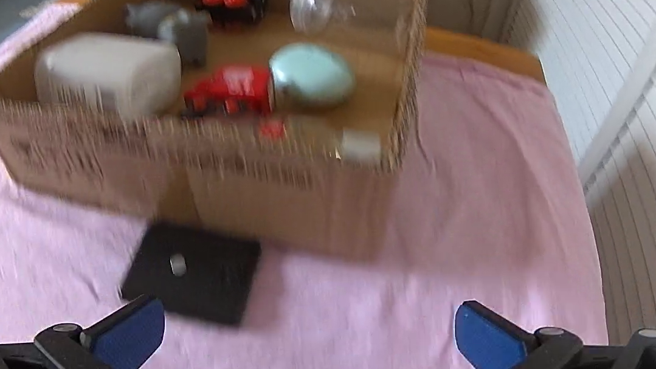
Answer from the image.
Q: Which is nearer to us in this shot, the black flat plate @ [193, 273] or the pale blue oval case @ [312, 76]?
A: It looks like the black flat plate is nearer.
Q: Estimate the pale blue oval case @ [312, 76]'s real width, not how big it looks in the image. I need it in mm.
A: I'd say 52 mm.
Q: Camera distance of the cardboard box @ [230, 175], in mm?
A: 204 mm from the camera.
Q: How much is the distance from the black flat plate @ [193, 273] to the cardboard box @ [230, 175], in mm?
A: 57 mm or so.
